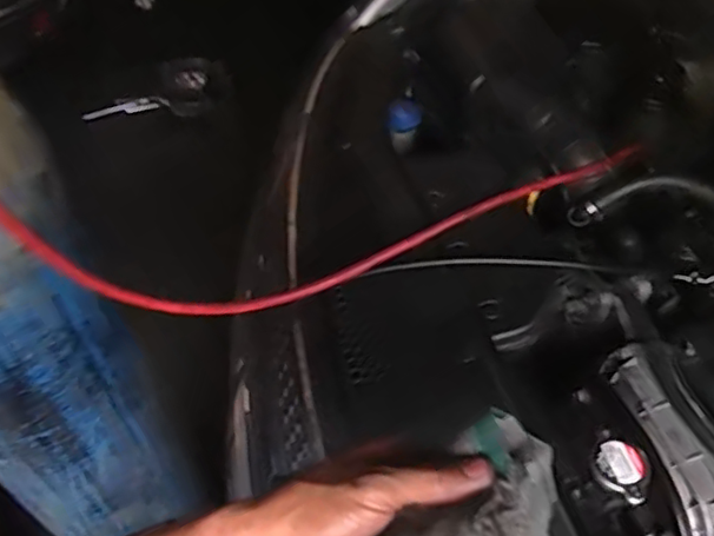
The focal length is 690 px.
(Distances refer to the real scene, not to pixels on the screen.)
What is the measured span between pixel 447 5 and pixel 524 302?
603 mm

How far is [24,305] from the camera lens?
52.9 centimetres

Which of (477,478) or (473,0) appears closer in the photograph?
(477,478)

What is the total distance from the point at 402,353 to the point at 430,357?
28 mm

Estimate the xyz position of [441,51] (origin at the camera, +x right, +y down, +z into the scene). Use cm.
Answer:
(13.7, -35.9, 114.3)

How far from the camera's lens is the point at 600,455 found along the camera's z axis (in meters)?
0.576

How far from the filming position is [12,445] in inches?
25.54

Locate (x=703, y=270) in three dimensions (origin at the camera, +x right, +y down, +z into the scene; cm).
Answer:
(35.8, 0.1, 75.8)

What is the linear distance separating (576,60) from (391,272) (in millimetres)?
515

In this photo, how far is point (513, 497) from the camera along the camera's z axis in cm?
39.4

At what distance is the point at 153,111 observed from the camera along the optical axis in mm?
2209

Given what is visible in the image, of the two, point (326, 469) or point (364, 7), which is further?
point (364, 7)

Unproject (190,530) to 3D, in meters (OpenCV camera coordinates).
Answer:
(-0.098, 0.154, 0.402)

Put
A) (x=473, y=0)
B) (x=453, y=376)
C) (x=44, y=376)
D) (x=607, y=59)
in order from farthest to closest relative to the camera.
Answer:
1. (x=473, y=0)
2. (x=607, y=59)
3. (x=453, y=376)
4. (x=44, y=376)

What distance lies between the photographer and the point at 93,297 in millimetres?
607

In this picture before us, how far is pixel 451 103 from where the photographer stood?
46.78 inches

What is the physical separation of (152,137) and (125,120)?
4.35 inches

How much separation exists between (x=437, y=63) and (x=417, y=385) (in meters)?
0.655

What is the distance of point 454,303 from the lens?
2.300 feet

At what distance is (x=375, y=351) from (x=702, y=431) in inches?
11.84

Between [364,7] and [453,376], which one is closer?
[453,376]

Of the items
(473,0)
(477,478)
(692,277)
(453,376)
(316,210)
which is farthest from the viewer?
(473,0)

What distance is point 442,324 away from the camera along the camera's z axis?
27.41 inches
